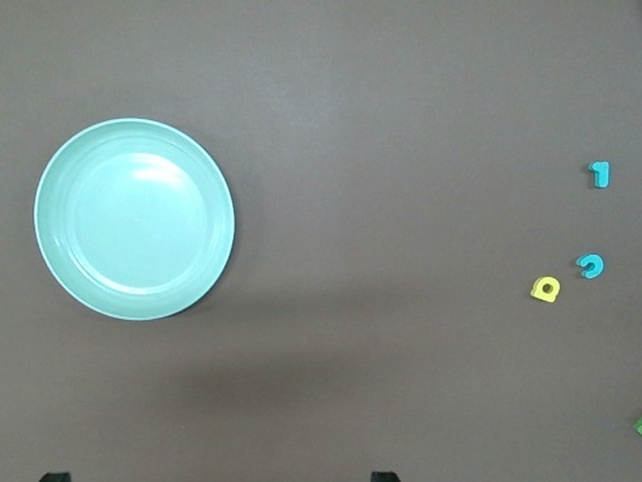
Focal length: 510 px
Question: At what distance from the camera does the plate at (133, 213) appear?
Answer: About 515 mm

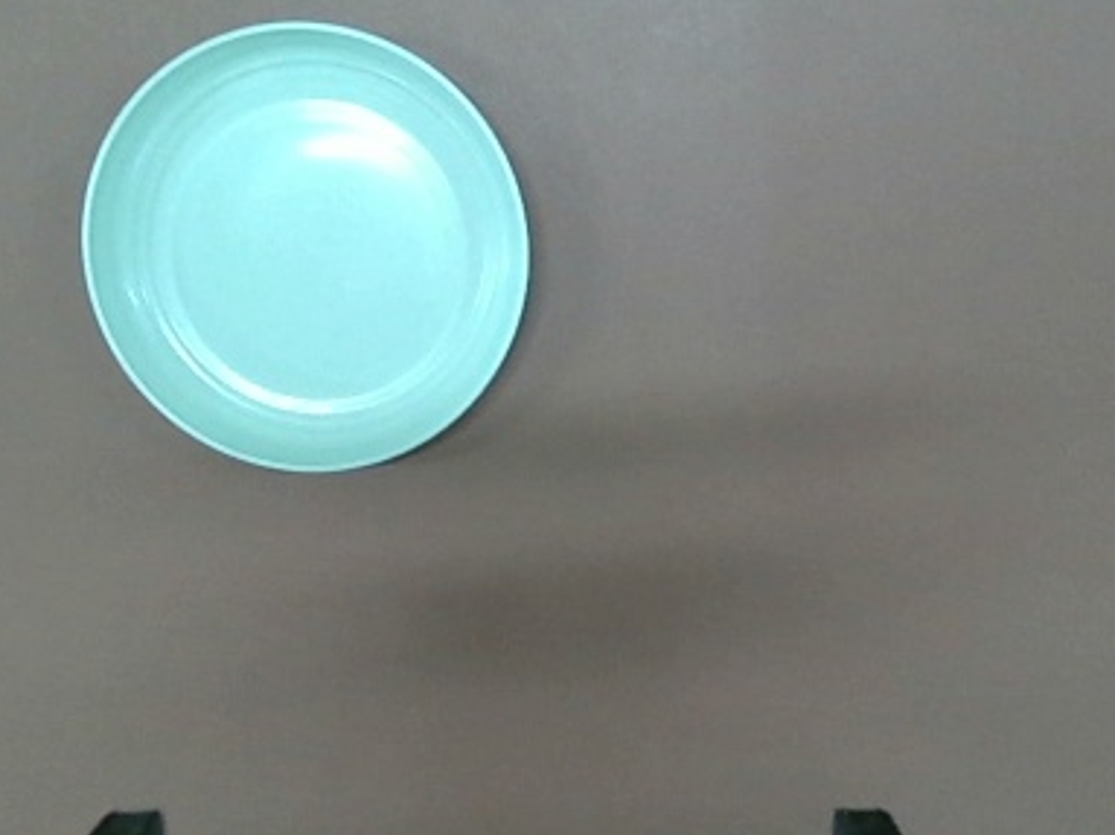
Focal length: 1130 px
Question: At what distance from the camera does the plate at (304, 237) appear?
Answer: About 515 mm

